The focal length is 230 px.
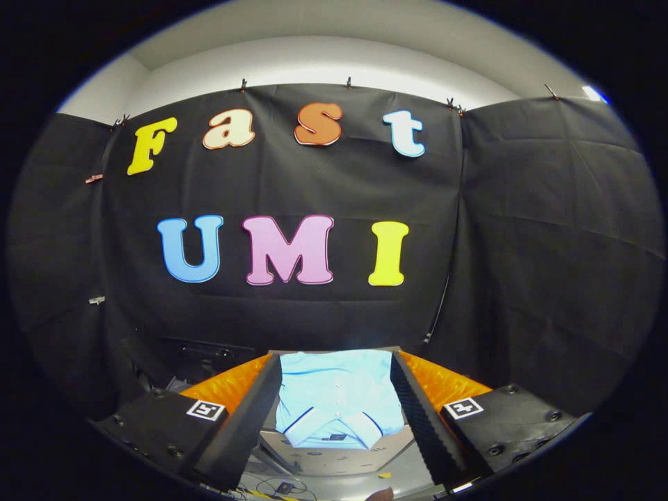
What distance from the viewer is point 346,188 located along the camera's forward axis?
87.1 centimetres

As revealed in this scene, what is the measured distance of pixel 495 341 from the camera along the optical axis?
65.4cm

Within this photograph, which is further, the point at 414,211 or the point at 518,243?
the point at 414,211

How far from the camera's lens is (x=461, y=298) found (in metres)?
0.871

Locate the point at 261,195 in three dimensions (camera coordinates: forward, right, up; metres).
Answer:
(0.843, -0.283, 0.248)

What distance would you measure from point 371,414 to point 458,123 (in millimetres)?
1341

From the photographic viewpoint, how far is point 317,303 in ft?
3.001

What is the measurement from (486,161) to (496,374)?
1015mm

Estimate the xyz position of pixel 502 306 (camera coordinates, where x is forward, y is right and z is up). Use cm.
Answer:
(66.0, 63.4, -23.4)

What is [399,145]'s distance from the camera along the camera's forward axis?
849 millimetres

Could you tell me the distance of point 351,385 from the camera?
429 millimetres

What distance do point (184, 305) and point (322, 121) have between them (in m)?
1.106

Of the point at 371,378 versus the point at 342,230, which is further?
the point at 342,230

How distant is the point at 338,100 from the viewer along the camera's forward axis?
80.9 cm

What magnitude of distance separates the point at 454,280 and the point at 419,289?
173 millimetres

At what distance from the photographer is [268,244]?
872 mm

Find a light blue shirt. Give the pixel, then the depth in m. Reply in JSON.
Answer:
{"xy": [337, 398], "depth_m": 0.384}

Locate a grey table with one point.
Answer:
[344, 460]

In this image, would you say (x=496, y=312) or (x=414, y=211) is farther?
(x=414, y=211)
